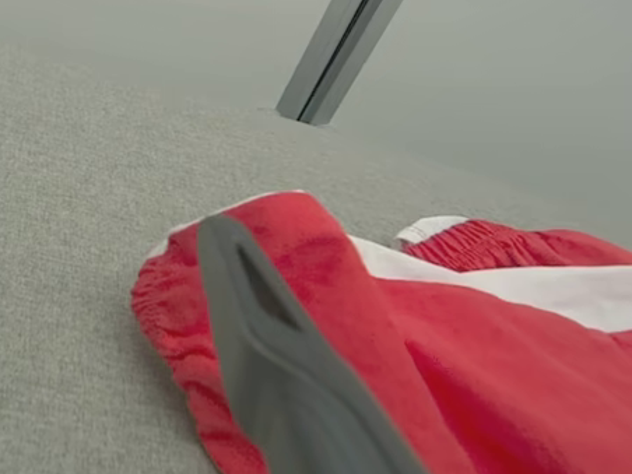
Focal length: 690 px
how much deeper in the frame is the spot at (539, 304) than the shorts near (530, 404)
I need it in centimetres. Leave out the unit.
6.3
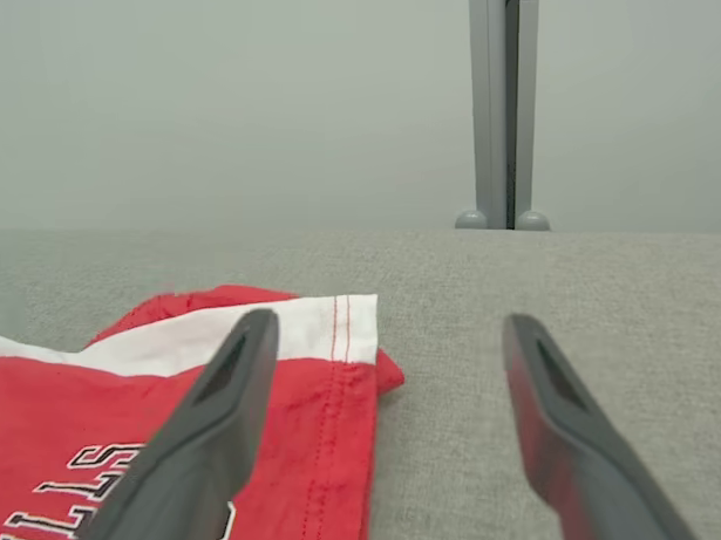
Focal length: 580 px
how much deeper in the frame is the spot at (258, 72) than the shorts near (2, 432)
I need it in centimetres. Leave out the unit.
49.4
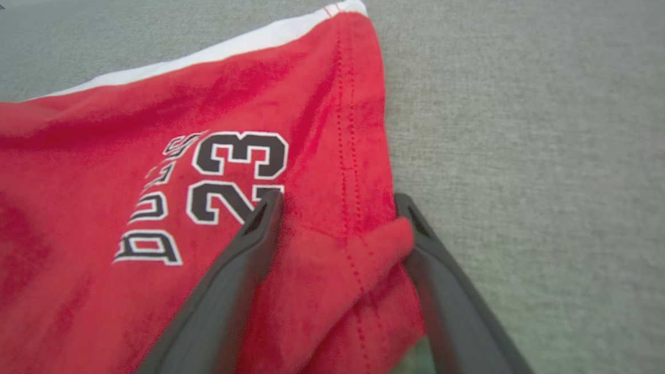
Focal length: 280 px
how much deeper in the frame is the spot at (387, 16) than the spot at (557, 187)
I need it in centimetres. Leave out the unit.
5.3
